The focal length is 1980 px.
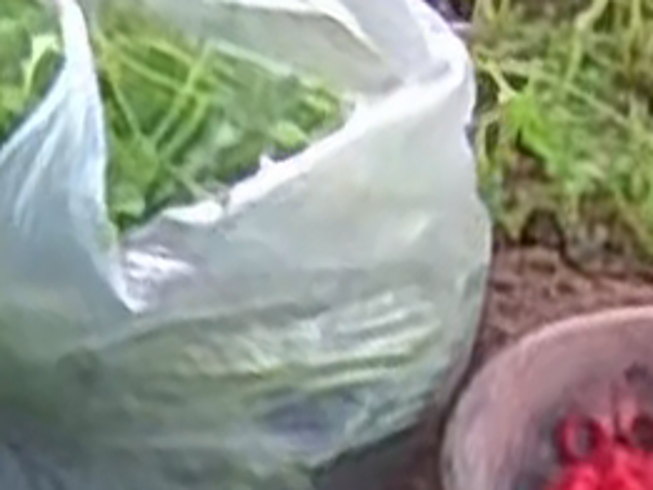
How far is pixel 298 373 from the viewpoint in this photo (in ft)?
2.49

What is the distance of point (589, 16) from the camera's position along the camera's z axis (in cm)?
124.4

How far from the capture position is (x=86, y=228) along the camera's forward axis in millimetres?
670

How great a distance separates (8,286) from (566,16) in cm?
69.5

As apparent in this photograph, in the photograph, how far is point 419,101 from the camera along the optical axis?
2.472 feet

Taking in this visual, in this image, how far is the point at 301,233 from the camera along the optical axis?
0.71m

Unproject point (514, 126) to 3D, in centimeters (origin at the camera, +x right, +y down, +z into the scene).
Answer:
(10.6, -6.7, 111.9)

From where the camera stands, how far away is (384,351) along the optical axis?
2.559ft

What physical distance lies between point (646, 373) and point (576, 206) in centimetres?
20.6

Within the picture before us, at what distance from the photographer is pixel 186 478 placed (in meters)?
0.77

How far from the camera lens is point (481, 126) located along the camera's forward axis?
44.56 inches

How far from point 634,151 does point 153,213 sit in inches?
18.37

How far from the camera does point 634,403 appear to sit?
2.847 ft

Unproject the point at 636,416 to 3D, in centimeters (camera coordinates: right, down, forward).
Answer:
(13.4, 7.4, 86.1)

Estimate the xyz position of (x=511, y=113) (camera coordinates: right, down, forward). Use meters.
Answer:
(0.104, -0.074, 1.122)

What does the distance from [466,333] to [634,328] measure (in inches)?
2.87
